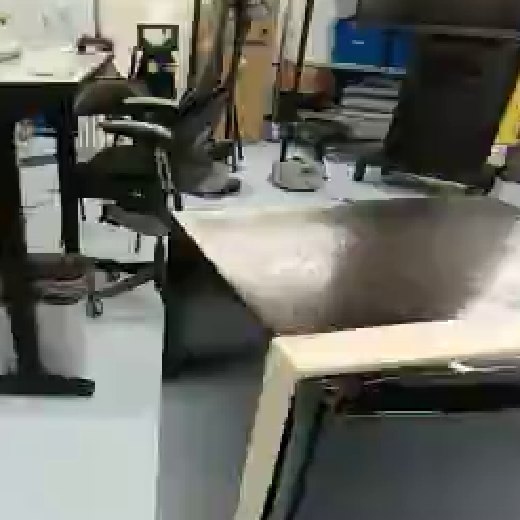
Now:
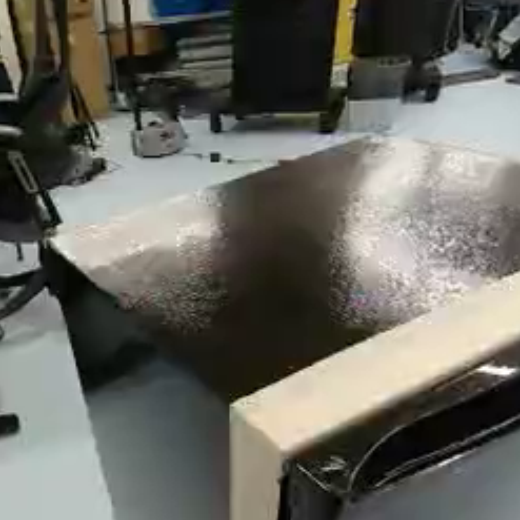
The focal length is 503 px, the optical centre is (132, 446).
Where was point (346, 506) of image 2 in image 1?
[329, 414]
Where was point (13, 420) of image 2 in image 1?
[90, 385]
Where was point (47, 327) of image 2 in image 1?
[144, 315]
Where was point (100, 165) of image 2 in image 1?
[234, 185]
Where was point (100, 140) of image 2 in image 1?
[242, 162]
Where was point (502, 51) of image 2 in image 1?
out of view
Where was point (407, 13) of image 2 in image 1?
out of view
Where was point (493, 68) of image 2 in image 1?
out of view
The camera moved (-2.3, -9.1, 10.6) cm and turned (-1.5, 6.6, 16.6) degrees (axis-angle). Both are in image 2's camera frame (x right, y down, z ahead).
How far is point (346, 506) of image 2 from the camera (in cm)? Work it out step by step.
In image 1: (329, 414)
Lens distortion: small
With the camera's turn undone = (329, 414) rotated by (1.5, -6.6, -16.6) degrees = (248, 357)
Disparity in y = 357 - 506 = -149 px
Pixels from centre = 357 - 446 = -89 px
Depth = (focal length · move down - pixels from centre · move ahead) / disparity = (503 · (-9.1) - (-89) · 10.6) / (-149) = (-4577.3 - (-943.4)) / (-149) = -3633.9 / (-149) = 24.4 cm
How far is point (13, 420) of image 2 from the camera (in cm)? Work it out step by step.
In image 1: (90, 385)
Lens distortion: small
With the camera's turn undone = (90, 385) rotated by (1.5, -6.6, -16.6) degrees = (13, 394)
Disparity in y = 394 - 420 = -26 px
Pixels from centre = 394 - 446 = -52 px
Depth = (focal length · move down - pixels from centre · move ahead) / disparity = (503 · (-9.1) - (-52) · 10.6) / (-26) = (-4577.3 - (-551.2)) / (-26) = -4026.1 / (-26) = 154.8 cm
